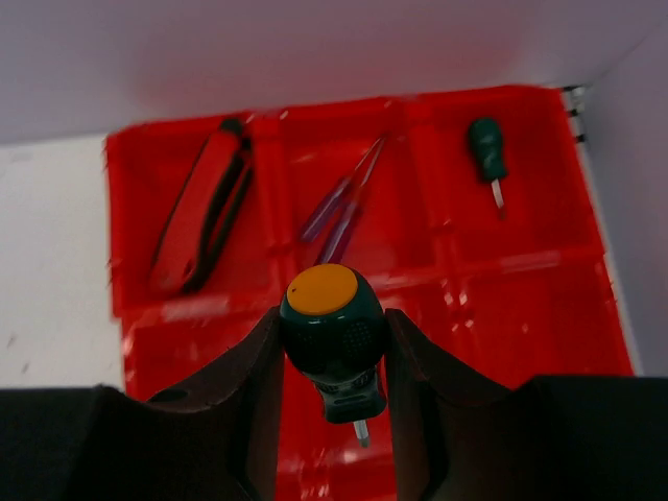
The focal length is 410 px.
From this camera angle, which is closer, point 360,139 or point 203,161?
point 203,161

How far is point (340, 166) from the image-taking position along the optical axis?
39.1 cm

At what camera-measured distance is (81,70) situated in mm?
296

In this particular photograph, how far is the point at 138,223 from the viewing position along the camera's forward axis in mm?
318

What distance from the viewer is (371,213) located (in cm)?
38.3

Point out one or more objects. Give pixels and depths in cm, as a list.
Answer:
- stubby green-black screwdriver (325, 324): 12.3 cm
- thin blue screwdriver (346, 221): 36.3 cm
- small green screwdriver (485, 151): 37.5 cm
- red containers (523, 314): 37.5 cm

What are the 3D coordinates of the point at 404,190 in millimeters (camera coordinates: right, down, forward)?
(58, -56, 365)

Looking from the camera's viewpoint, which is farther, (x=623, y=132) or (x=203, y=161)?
(x=623, y=132)

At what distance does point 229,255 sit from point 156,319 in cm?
10.0

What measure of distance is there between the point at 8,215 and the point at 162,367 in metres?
0.211

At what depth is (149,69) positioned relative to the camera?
1.001 feet

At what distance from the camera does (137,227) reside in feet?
1.033

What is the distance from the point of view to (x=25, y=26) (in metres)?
0.253

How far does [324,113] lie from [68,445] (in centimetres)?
35.6

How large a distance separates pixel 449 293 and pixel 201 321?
178 mm

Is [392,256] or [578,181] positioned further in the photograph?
[392,256]

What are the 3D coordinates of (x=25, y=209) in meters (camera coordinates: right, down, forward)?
(-0.287, -0.040, 0.371)

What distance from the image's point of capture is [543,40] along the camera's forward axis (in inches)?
13.63
